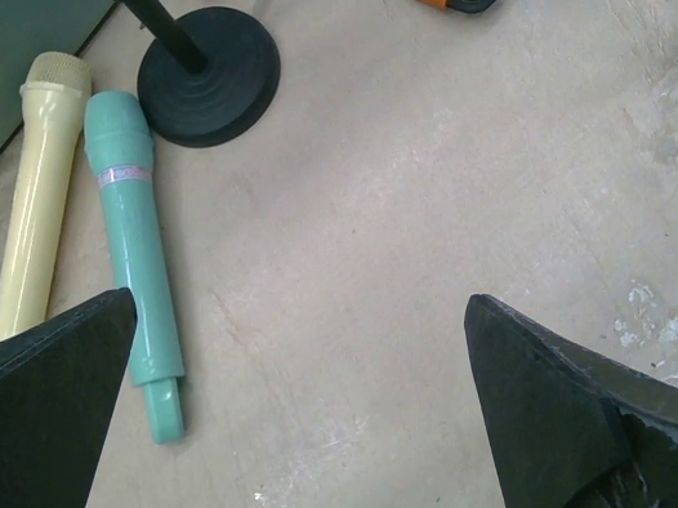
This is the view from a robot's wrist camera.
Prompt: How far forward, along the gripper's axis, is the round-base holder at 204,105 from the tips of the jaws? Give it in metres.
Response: Around 0.235 m.

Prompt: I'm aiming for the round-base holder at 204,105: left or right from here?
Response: Left.

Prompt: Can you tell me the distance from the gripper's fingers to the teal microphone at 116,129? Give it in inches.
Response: Around 10.9 in.

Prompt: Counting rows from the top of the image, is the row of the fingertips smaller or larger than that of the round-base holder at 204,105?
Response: Larger.

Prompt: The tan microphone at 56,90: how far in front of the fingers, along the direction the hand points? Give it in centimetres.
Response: Around 24.6 cm.

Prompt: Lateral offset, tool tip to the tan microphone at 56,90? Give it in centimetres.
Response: Left by 18.6 cm.

